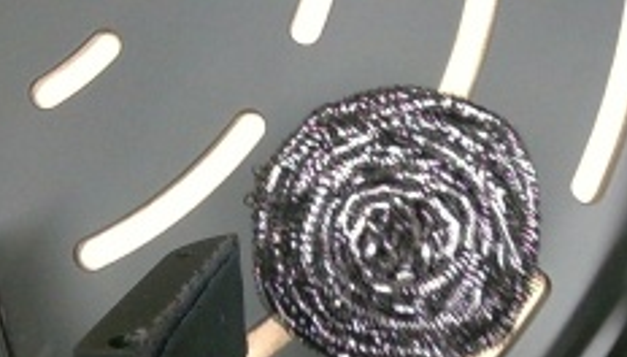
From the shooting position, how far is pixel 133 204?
15.3 centimetres

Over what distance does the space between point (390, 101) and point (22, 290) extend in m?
0.104

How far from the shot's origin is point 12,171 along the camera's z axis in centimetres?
15.7

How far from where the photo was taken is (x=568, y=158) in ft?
0.469

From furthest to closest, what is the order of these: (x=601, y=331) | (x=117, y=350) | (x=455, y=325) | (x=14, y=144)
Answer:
(x=14, y=144)
(x=601, y=331)
(x=455, y=325)
(x=117, y=350)

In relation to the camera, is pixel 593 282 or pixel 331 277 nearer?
pixel 331 277

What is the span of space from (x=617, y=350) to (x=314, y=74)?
0.104m

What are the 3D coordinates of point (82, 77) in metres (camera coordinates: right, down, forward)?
(-0.056, -0.025, 0.158)

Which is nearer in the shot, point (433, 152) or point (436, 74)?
point (433, 152)

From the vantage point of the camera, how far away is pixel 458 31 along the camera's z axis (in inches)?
5.90

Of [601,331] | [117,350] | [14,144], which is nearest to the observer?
[117,350]

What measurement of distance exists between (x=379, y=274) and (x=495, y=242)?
0.023m

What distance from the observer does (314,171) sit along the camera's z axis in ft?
0.370

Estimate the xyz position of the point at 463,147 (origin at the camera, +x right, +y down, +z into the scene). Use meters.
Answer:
(0.028, -0.006, 0.109)

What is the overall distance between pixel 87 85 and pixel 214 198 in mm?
43

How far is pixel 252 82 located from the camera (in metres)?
0.154

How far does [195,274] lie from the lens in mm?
86

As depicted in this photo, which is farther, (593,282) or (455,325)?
(593,282)

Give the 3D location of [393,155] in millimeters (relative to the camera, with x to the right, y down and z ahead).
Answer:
(15, -4, 110)

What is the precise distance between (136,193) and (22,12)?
5.3cm

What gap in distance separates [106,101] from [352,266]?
0.271 ft

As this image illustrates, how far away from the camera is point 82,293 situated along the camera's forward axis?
0.498 ft

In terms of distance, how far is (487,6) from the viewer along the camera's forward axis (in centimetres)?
15.0
